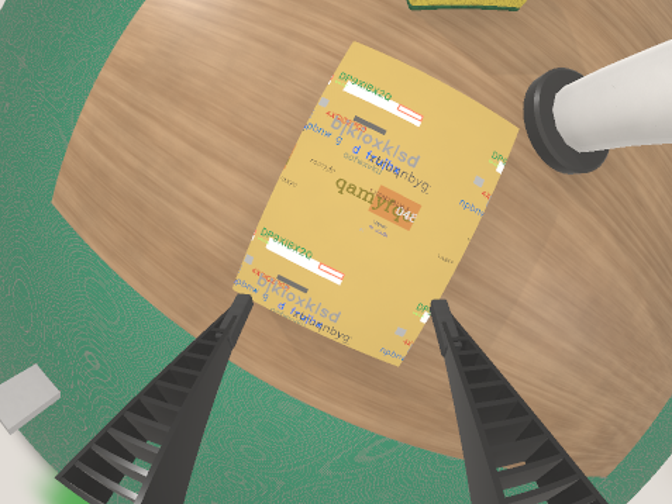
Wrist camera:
<question>Quick one: depth of the book at pixel x=375, y=204 in cm? Tell me briefly.</question>
<answer>Somewhere near 17.6 centimeters.</answer>
<question>Is it more than 47 centimeters from the camera to the spot at x=636, y=238? Return a boolean.</question>
<answer>false</answer>
<question>Calculate the distance from the book at pixel x=375, y=204 to the spot at x=305, y=148. In cm, please. Tell me briefly.</question>
<answer>Around 5.5 centimeters, point to point.</answer>
<question>How far is the spot at x=636, y=238 located from the spot at x=575, y=342 in cm? Tell me briefly.</question>
<answer>Just about 12.4 centimeters.</answer>
<question>How far off is the spot at x=575, y=342 from whoever took this picture in cm? Tell me briefly.</question>
<answer>Close to 21.6 centimeters.</answer>
<question>What is the depth value of the spot at x=331, y=3 in cm? Tell me briefly.</question>
<answer>18.0 centimeters, roughly.</answer>
<question>please estimate depth for the spot at x=261, y=17
In cm, please. Tell me briefly.</question>
<answer>Roughly 18.6 centimeters from the viewpoint.</answer>
<question>What's the camera's distance to the spot at x=593, y=261 in cm? Tell me briefly.</question>
<answer>Maybe 20.1 centimeters.</answer>
